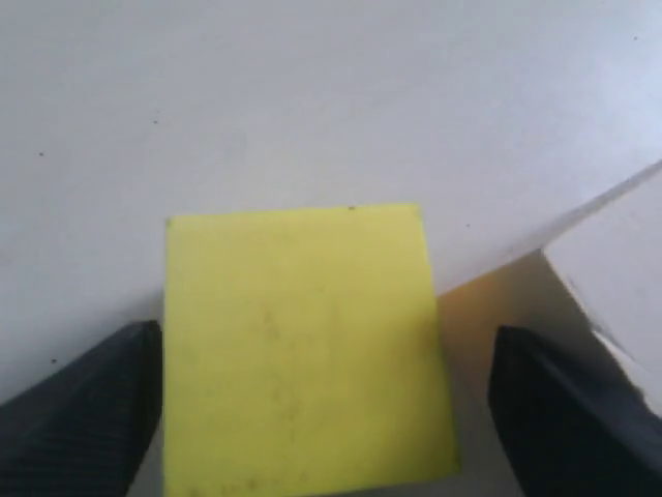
Is point (513, 249) at less than 9 cm from the camera? no
Looking at this photo, what's the depth of point (188, 361), in centimeters? That's 10.4 cm.
Along the camera's viewing axis, how much farther is point (435, 105) than point (345, 398), in centimeters? Point (435, 105) is farther by 9.8 cm.
Distance from camera: which is greater, point (94, 39) or point (629, 62)? Point (629, 62).
